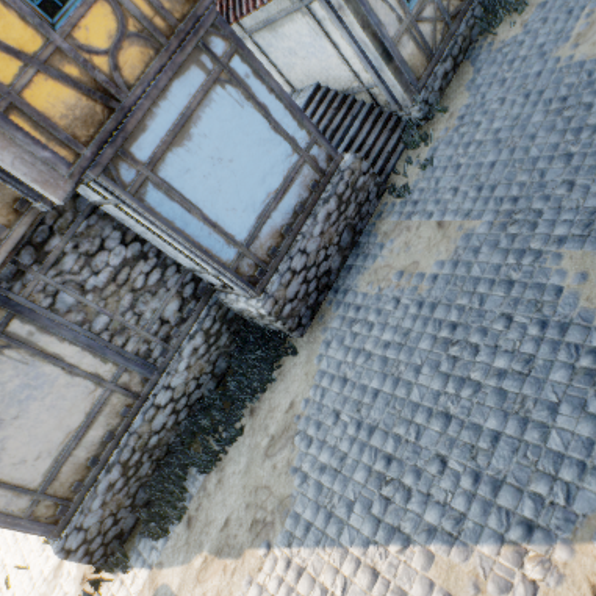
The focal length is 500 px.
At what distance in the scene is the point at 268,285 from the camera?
8.62 m

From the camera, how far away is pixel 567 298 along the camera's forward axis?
5.63 meters

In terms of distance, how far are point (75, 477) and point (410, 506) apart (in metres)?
5.96

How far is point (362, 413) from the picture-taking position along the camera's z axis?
22.7 feet

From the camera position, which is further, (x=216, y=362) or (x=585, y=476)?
(x=216, y=362)

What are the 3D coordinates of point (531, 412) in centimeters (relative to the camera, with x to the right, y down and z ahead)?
(260, 128, 517)

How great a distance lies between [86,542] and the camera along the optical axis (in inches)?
348

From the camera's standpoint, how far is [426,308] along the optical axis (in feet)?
23.6

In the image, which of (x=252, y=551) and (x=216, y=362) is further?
(x=216, y=362)

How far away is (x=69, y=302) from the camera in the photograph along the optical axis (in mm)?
8577

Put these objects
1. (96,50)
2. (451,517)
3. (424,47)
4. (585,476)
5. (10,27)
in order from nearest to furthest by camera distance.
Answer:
(585,476), (451,517), (10,27), (96,50), (424,47)

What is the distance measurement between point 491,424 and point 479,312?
1654 mm

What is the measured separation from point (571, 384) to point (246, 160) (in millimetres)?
5822

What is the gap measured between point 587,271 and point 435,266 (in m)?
2.34

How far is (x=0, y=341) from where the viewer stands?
813cm

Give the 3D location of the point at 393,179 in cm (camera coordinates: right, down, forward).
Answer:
(189, -226, 968)

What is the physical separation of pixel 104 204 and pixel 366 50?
5286 mm

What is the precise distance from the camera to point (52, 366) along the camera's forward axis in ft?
28.0

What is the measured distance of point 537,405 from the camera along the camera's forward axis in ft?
16.9

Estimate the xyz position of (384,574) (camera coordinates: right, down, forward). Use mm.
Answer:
(978, 3149, 5360)

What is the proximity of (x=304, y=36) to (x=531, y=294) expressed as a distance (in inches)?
269

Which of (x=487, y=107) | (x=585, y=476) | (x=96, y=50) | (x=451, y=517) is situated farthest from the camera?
(x=487, y=107)

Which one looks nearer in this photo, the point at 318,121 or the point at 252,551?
the point at 252,551
